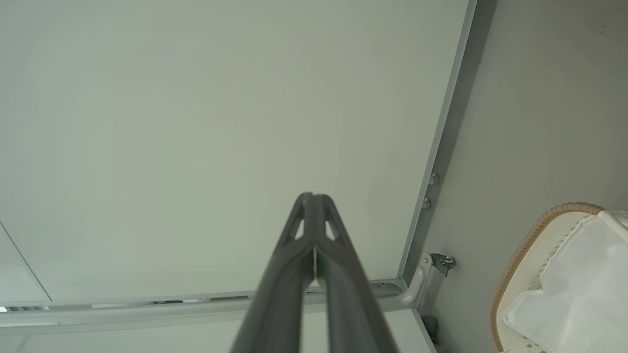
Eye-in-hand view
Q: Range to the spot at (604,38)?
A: The camera is 43.1 cm from the spot at (604,38).
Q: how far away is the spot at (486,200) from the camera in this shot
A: About 69.7 cm.
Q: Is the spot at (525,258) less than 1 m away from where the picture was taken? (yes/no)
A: yes
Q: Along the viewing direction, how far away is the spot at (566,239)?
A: It's 39.4 cm away.
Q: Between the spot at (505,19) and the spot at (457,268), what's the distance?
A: Somewhere around 62.1 cm.
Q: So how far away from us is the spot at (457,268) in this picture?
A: That's 81.6 cm.
